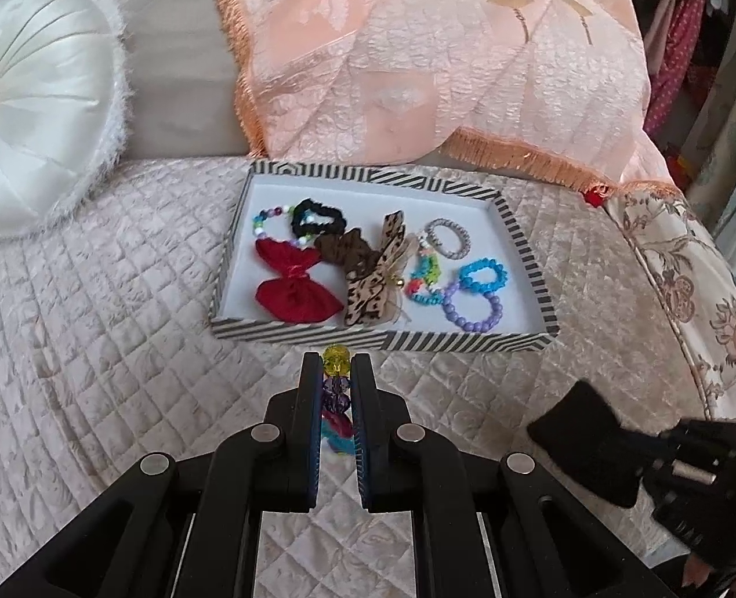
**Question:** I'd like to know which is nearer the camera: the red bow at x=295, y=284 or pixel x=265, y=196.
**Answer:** the red bow at x=295, y=284

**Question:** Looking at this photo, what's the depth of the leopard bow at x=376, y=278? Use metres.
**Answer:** roughly 0.33 metres

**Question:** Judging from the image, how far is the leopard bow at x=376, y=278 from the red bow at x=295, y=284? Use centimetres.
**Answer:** roughly 7 centimetres

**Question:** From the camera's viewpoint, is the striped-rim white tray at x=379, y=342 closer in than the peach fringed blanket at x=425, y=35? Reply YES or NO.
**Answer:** YES

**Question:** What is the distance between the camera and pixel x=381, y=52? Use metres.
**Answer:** roughly 0.39 metres

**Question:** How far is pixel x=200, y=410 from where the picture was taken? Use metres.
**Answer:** roughly 0.25 metres

